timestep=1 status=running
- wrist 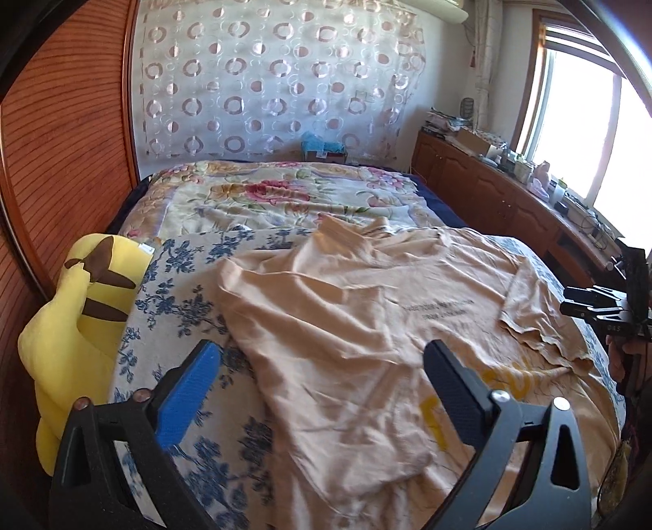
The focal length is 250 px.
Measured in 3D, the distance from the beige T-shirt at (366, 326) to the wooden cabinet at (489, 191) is 1632 mm.
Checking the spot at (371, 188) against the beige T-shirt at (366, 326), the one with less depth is the beige T-shirt at (366, 326).
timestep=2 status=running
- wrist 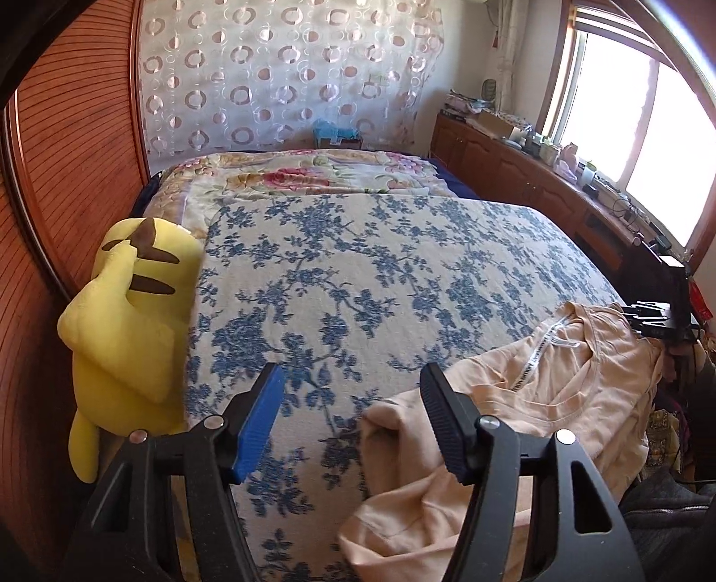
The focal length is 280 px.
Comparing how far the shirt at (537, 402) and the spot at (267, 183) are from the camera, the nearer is the shirt at (537, 402).
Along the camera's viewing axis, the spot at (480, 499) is 43 mm out.
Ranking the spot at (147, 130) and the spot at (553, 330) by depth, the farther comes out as the spot at (147, 130).
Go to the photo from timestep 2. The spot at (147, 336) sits 278 mm from the camera.
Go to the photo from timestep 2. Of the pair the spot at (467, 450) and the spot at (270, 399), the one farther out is the spot at (270, 399).
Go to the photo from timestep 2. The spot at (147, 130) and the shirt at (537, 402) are 2299 mm apart.
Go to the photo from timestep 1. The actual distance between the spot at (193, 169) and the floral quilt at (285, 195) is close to 507 mm.
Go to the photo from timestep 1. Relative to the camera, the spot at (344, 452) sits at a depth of 134 mm.
